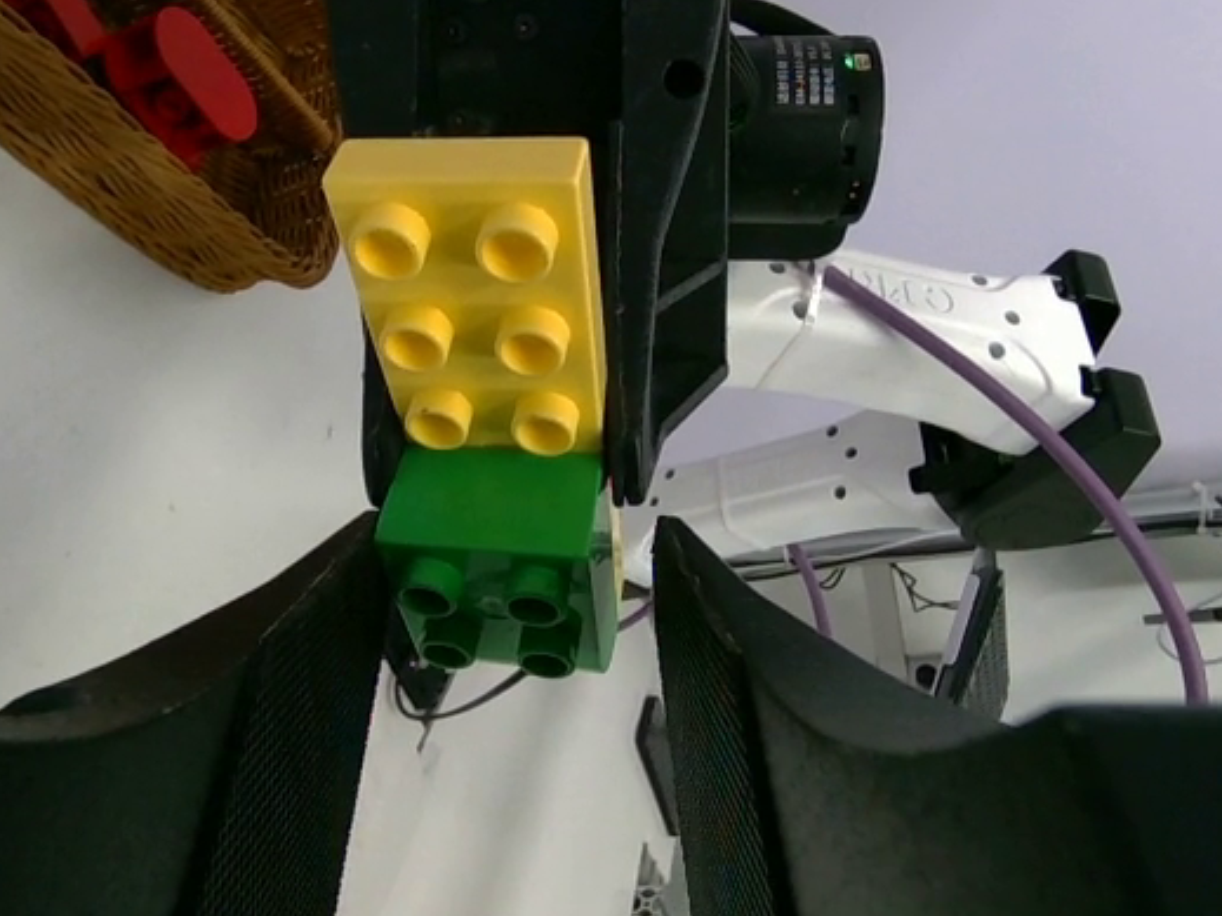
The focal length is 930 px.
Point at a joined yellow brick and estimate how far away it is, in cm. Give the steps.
Pixel: (467, 234)
Edges: (360, 302), (598, 288)
Apparent size = sqrt((598 - 360)^2 + (302 - 288)^2) = 238 px
Real size ≈ 3.0 cm
Depth = focal length * real size / apparent size = 930 * 3.0 / 238 = 11.7 cm
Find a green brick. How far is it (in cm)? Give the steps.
Pixel: (493, 535)
Edges: (387, 562), (615, 562)
Apparent size = 615 - 387 = 228 px
Real size ≈ 3.2 cm
Depth = focal length * real size / apparent size = 930 * 3.2 / 228 = 13.1 cm
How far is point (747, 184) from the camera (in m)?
0.27
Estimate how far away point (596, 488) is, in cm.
12.8
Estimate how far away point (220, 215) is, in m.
0.40
